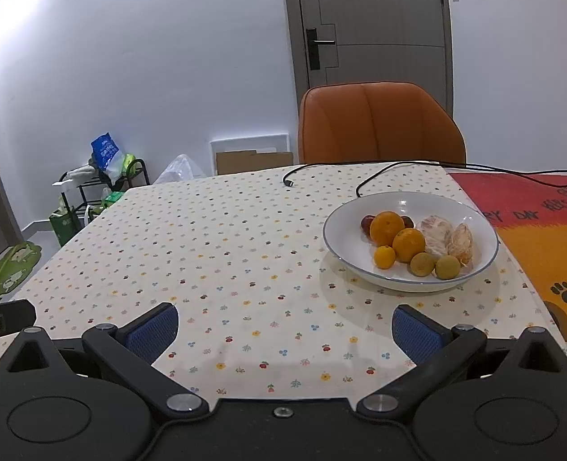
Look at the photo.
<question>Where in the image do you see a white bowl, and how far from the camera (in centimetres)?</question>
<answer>(364, 212), 43.9 centimetres</answer>
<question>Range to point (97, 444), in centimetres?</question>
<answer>About 4.0 centimetres</answer>
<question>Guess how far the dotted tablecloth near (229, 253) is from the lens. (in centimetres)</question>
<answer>About 43.9 centimetres</answer>
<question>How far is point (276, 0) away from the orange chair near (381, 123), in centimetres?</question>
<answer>About 117.5 centimetres</answer>
